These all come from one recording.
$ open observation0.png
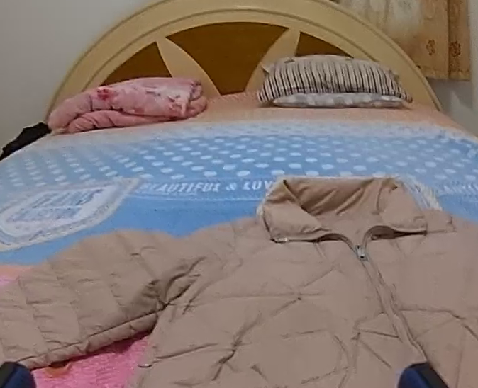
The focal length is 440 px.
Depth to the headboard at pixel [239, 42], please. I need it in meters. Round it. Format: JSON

{"value_m": 1.9}

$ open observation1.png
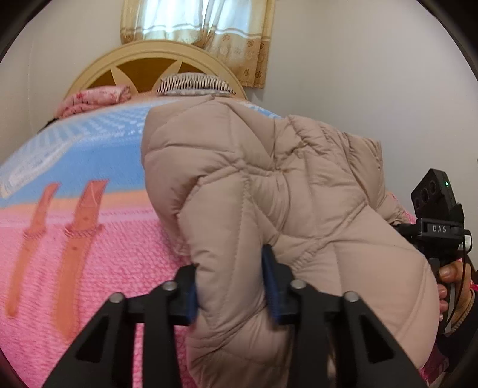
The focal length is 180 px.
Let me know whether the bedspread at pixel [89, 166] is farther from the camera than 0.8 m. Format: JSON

{"value": false}

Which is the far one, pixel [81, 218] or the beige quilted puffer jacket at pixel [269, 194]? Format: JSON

{"value": "pixel [81, 218]"}

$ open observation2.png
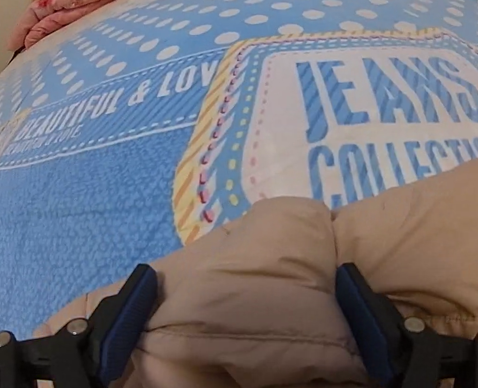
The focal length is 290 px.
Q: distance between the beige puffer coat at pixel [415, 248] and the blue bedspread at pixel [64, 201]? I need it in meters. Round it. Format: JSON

{"value_m": 0.2}

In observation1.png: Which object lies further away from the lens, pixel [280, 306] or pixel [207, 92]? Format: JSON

{"value": "pixel [207, 92]"}

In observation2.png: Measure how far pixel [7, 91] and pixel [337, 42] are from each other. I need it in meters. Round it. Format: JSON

{"value_m": 0.7}

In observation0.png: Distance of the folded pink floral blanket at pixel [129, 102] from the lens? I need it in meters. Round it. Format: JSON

{"value_m": 1.5}

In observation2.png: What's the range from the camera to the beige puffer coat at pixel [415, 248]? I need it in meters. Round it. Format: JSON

{"value_m": 0.1}

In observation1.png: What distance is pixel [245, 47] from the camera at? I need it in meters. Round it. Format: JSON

{"value_m": 1.3}

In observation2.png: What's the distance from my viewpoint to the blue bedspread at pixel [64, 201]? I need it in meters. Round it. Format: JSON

{"value_m": 0.2}

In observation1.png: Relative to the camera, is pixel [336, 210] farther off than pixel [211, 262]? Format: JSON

{"value": true}

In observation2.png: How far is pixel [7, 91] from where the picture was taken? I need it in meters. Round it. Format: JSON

{"value_m": 0.5}

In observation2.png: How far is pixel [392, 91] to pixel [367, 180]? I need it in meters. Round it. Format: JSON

{"value_m": 0.1}

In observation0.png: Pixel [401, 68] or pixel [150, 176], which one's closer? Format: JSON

{"value": "pixel [150, 176]"}

